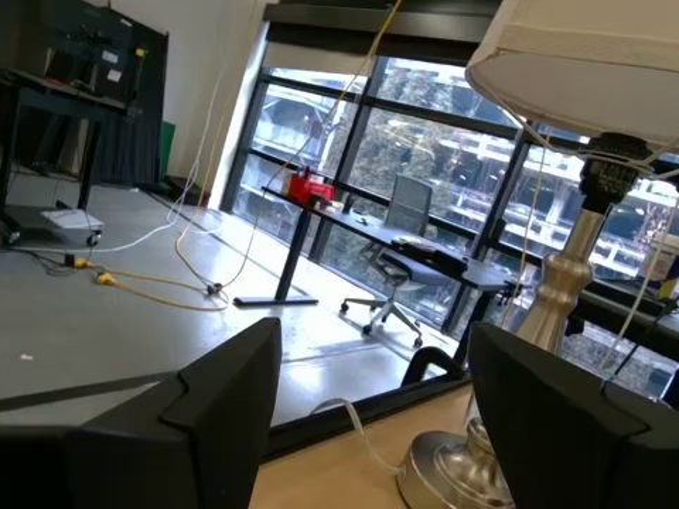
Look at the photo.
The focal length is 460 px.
Operator: What depth does the camera see the point at [426, 328] at?
Robot: 3.54 m
Operator: Report the depth value at the point at [495, 177].
Robot: 3.57 m
Operator: distance camera the point at [115, 258]
Robot: 2.98 m
Operator: Let me know the depth of the point at [26, 382].
Robot: 1.61 m
Operator: What's the distance to the point at [459, 207] from the camera position?
Robot: 3.72 m
Operator: If I'm looking through this camera, how far away is the point at [378, 477]?
Robot: 0.42 m
